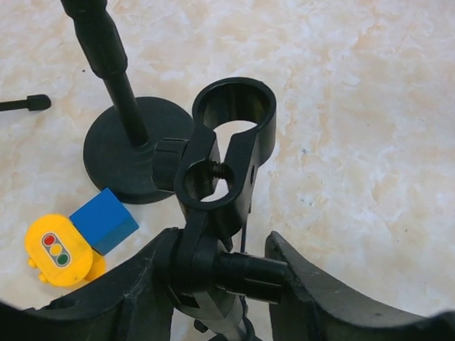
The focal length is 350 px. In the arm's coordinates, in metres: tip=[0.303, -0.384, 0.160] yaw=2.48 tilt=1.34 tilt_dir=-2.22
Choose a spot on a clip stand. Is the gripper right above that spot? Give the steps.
Clip stand: pixel (142, 120)
Going straight down, the gripper lands at: (218, 241)
Offset right in the image ≈ -0.068 m
Offset up in the image ≈ 0.140 m
Image right, in the arm's axes = (cos(yaw), sin(yaw)) = (cos(2.48), sin(2.48)) = (-0.789, 0.614)
Image up, in the arm's axes = (-sin(yaw), cos(yaw)) = (-0.614, -0.789)
Move = offset right × image right + offset up × image up = -0.068 × (-0.789, 0.614) + 0.140 × (-0.614, -0.789) = (-0.032, -0.152) m
Goal = tip + move = (0.303, -0.384) + (-0.032, -0.152) = (0.271, -0.536) m
Distance to move = √((-0.032)² + (-0.152)²) = 0.155 m
Lined up (within 0.02 m)? 0.155 ≥ 0.02, so no
